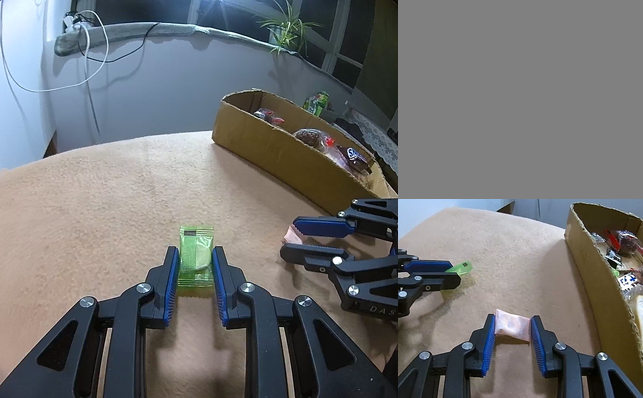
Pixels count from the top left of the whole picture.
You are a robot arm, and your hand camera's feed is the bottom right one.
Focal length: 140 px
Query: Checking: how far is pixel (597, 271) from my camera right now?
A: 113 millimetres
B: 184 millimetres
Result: A: 113 millimetres
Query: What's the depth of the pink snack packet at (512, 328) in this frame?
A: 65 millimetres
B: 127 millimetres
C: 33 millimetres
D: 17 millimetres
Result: B: 127 millimetres
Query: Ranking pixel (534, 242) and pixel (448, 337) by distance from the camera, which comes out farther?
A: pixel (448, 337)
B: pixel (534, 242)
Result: B: pixel (534, 242)
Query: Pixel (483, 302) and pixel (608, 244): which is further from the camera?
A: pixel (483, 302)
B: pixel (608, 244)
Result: B: pixel (608, 244)
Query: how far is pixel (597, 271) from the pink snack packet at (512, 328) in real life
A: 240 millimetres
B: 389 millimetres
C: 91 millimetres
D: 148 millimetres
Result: C: 91 millimetres
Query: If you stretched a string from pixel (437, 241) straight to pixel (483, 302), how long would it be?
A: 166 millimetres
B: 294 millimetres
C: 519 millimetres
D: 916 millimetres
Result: A: 166 millimetres
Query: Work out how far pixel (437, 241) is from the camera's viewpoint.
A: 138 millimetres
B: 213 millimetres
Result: B: 213 millimetres
